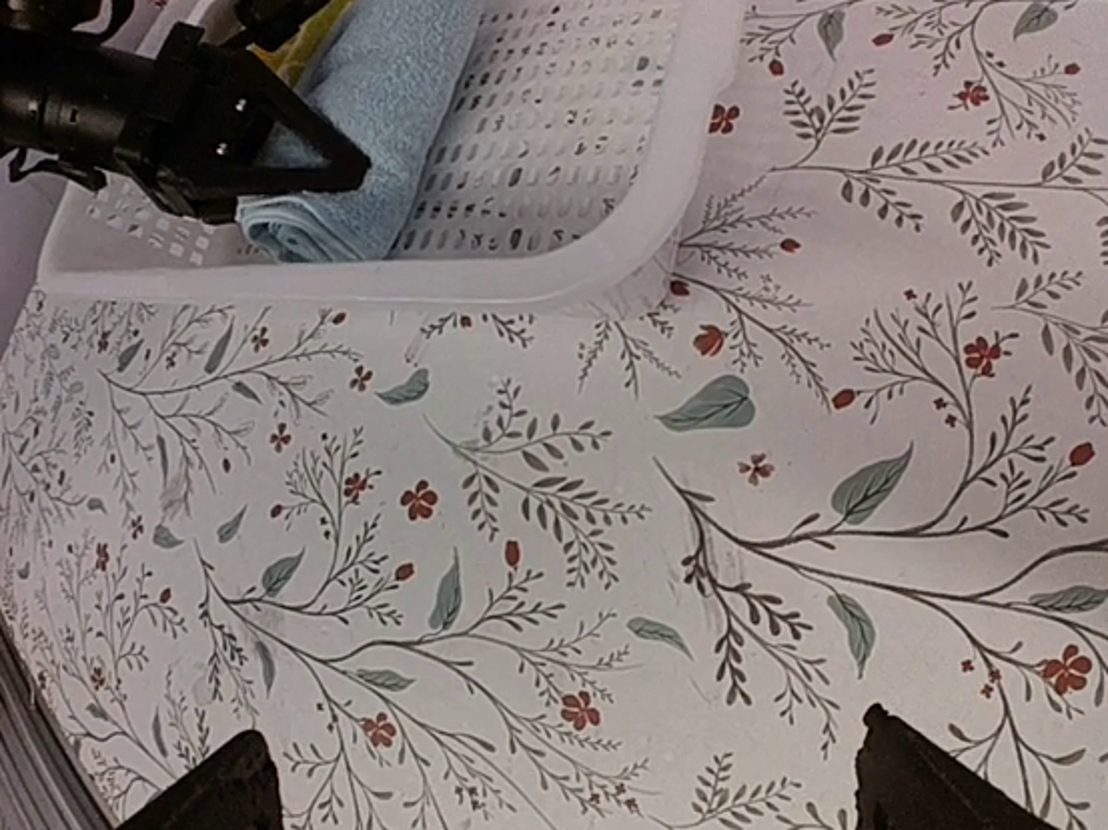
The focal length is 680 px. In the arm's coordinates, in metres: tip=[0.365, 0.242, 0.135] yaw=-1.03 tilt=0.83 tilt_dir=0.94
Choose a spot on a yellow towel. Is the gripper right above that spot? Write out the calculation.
Yellow towel: pixel (297, 55)
Spot straight below the gripper: (724, 693)
Error right in the image ≈ -0.168 m
Error up in the image ≈ 0.298 m
Image right, in the arm's axes = (cos(yaw), sin(yaw)) = (cos(-1.03), sin(-1.03)) = (0.515, -0.857)
Image up, in the arm's axes = (-sin(yaw), cos(yaw)) = (0.857, 0.515)
Move = error right · image right + error up · image up = -0.168 · (0.515, -0.857) + 0.298 · (0.857, 0.515) = (0.169, 0.297) m
Target = tip + move = (0.365, 0.242) + (0.169, 0.297) = (0.534, 0.539) m
Distance to move = √(0.169² + 0.297²) = 0.342 m
Lined up (within 0.02 m)? 0.342 ≥ 0.02, so no
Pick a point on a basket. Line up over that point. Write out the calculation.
Basket: pixel (568, 155)
Spot straight below the gripper: (724, 693)
Error right in the image ≈ -0.046 m
Error up in the image ≈ 0.221 m
Image right, in the arm's axes = (cos(yaw), sin(yaw)) = (cos(-1.03), sin(-1.03)) = (0.515, -0.857)
Image up, in the arm's axes = (-sin(yaw), cos(yaw)) = (0.857, 0.515)
Move = error right · image right + error up · image up = -0.046 · (0.515, -0.857) + 0.221 · (0.857, 0.515) = (0.166, 0.153) m
Target = tip + move = (0.365, 0.242) + (0.166, 0.153) = (0.531, 0.395) m
Distance to move = √(0.166² + 0.153²) = 0.226 m
Lined up already (within 0.02 m)? 0.226 ≥ 0.02, so no
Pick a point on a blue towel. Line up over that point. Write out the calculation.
Blue towel: pixel (385, 77)
Spot straight below the gripper: (724, 693)
Error right in the image ≈ -0.115 m
Error up in the image ≈ 0.261 m
Image right, in the arm's axes = (cos(yaw), sin(yaw)) = (cos(-1.03), sin(-1.03)) = (0.515, -0.857)
Image up, in the arm's axes = (-sin(yaw), cos(yaw)) = (0.857, 0.515)
Move = error right · image right + error up · image up = -0.115 · (0.515, -0.857) + 0.261 · (0.857, 0.515) = (0.164, 0.233) m
Target = tip + move = (0.365, 0.242) + (0.164, 0.233) = (0.529, 0.475) m
Distance to move = √(0.164² + 0.233²) = 0.285 m
Lined up already (within 0.02 m)? 0.285 ≥ 0.02, so no
